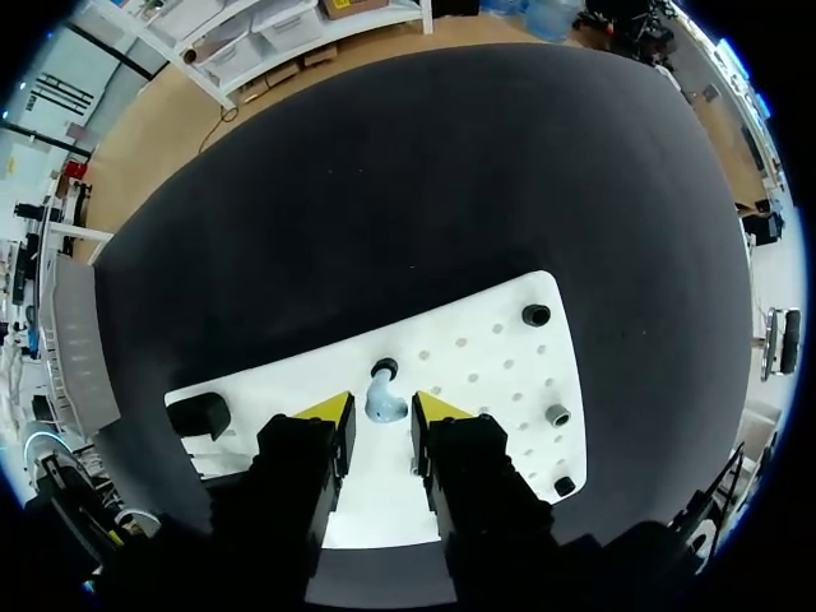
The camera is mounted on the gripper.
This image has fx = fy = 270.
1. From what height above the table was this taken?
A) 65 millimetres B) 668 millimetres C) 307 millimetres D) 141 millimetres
D
